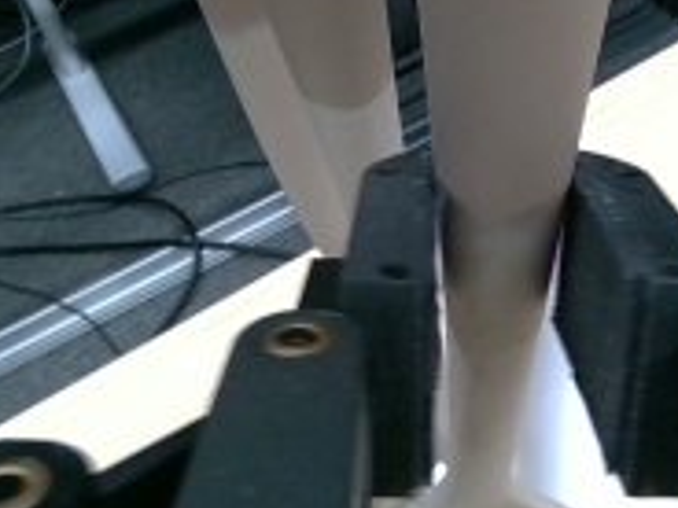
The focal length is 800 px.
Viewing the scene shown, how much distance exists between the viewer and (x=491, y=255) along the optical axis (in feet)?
0.34

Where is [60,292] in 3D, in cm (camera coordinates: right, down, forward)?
(-44.2, 6.1, 136.2)

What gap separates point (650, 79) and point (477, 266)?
0.49 m

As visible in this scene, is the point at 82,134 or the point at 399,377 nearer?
the point at 399,377

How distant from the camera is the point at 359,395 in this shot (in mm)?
69

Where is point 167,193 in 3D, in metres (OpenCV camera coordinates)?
(-0.297, -0.109, 1.464)

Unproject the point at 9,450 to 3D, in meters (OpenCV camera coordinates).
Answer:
(-0.026, 0.015, 0.068)

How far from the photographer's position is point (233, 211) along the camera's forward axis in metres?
1.41

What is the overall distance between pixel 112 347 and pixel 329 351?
1.26 metres

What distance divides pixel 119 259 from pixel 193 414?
99.2cm

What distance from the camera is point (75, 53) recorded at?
5.437ft

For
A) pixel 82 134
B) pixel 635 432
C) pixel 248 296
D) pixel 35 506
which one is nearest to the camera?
pixel 35 506

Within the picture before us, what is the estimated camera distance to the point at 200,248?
1.37m

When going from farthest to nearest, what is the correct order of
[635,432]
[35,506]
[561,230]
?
[561,230] > [635,432] > [35,506]

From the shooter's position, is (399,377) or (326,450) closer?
(326,450)

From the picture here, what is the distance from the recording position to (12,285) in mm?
1391

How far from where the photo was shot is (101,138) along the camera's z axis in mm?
1527

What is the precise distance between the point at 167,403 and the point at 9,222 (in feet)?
3.77

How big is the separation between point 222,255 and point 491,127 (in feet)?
4.20

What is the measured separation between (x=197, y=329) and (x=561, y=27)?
413 mm

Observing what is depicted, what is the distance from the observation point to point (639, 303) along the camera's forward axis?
0.08 meters

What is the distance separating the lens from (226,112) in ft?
5.17

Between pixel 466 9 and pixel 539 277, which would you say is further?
pixel 539 277
